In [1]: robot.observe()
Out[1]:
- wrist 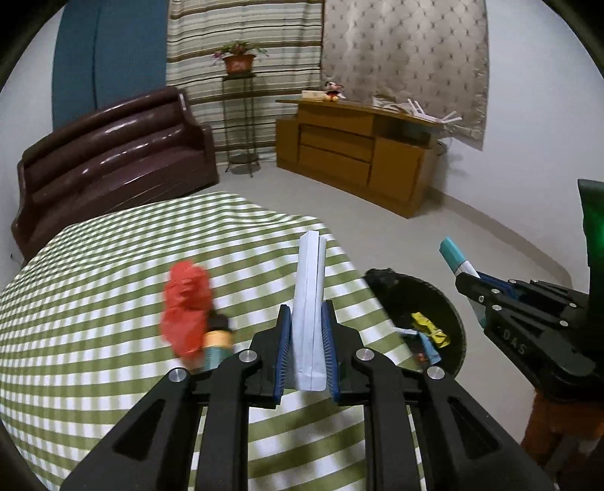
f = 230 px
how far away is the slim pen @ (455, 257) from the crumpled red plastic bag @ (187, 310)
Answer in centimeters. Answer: roughly 23.0 centimeters
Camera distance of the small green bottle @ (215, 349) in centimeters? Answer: roughly 15.2 centimeters
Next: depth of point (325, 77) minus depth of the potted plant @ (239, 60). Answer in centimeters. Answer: roughly 48.5 centimeters
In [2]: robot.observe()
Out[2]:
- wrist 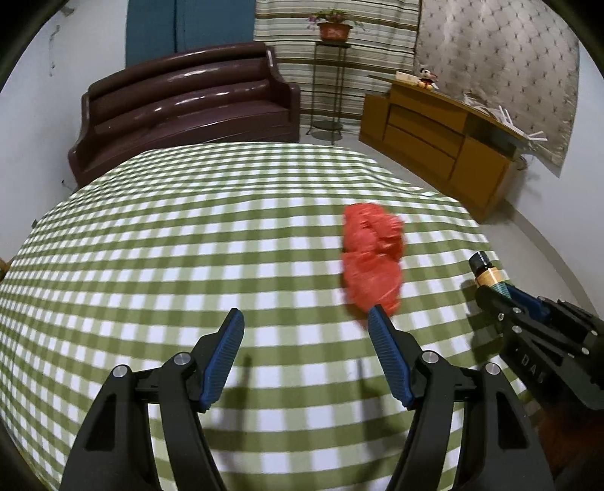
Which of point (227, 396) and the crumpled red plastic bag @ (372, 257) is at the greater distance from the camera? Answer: the crumpled red plastic bag @ (372, 257)
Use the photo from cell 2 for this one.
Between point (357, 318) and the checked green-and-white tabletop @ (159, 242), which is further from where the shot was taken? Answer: the checked green-and-white tabletop @ (159, 242)
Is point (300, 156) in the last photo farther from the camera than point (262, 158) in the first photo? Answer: no
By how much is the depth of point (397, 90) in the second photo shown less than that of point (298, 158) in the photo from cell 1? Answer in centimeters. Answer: 56.5 centimeters
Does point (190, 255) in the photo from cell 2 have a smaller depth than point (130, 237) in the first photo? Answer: yes
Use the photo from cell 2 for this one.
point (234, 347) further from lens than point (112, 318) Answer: no
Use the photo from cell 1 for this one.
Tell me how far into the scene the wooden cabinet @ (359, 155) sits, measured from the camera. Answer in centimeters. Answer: roughly 146.6 centimeters
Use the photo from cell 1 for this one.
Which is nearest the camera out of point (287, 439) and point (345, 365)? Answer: point (345, 365)
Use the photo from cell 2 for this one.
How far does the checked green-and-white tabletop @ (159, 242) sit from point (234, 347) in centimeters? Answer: roughly 16.5 centimeters
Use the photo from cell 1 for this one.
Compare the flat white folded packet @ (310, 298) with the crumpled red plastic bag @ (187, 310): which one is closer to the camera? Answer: the flat white folded packet
